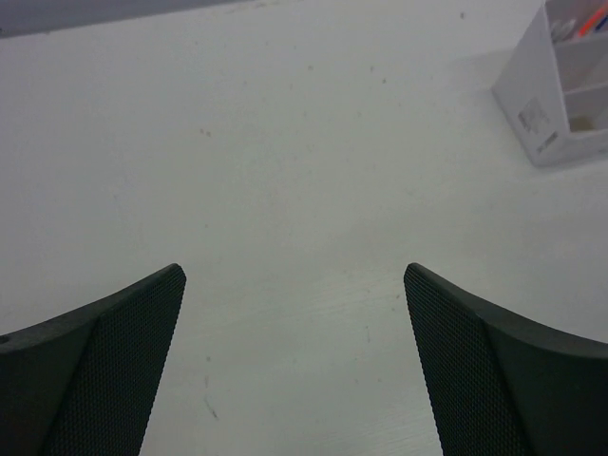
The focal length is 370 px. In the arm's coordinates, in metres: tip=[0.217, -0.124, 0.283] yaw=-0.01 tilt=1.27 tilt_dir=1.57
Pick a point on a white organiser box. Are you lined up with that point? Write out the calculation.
White organiser box: pixel (549, 90)
Spot straight below the gripper: (301, 357)
Gap right in the picture: about 0.285 m
Gap up in the picture: about 0.284 m
Picture right, in the arm's axes = (cos(yaw), sin(yaw)) = (cos(-0.01), sin(-0.01)) = (1.000, -0.010)
Picture up, in the arm's axes = (-sin(yaw), cos(yaw)) = (0.010, 1.000)
Move = gap right * picture right + gap up * picture up = 0.285 * (1.000, -0.010) + 0.284 * (0.010, 1.000) = (0.288, 0.281) m
New position = tip + move = (0.217, -0.124) + (0.288, 0.281) = (0.505, 0.157) m
Distance to move = sqrt(0.288^2 + 0.281^2) = 0.402 m
Lined up (within 0.02 m)? 0.402 >= 0.02, so no
